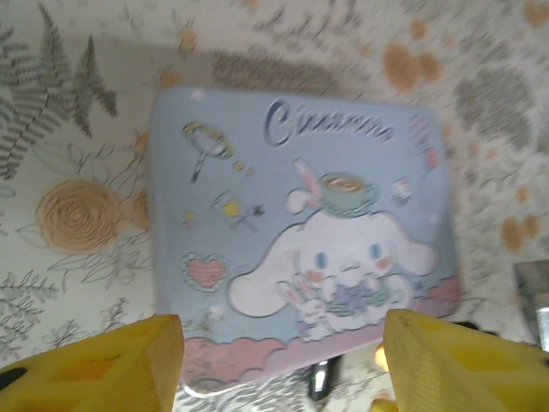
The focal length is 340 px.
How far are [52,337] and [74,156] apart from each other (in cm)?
9.7

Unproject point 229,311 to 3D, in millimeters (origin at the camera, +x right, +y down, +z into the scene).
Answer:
(-20, 44, 141)

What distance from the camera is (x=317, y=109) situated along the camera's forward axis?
17.0cm

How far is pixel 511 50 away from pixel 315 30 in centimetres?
29.2

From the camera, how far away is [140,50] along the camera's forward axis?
20.8 cm

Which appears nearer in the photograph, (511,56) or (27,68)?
(27,68)

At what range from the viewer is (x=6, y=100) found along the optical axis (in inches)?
6.86

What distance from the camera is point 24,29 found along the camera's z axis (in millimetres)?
181

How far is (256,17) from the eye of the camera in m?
0.248

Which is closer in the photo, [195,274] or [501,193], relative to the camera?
[195,274]

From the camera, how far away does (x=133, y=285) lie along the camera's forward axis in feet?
0.629

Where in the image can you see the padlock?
(319, 379)

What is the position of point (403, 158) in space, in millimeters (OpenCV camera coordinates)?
(74, -28, 195)

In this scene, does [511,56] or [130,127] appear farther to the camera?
[511,56]

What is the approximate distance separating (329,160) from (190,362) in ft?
0.369

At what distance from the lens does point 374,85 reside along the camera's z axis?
0.295 metres

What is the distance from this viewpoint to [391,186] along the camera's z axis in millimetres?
189

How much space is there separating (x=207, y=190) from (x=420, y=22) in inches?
12.39

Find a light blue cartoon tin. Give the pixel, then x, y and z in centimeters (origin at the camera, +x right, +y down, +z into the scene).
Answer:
(300,233), at (1.1, 1.3, 16.0)
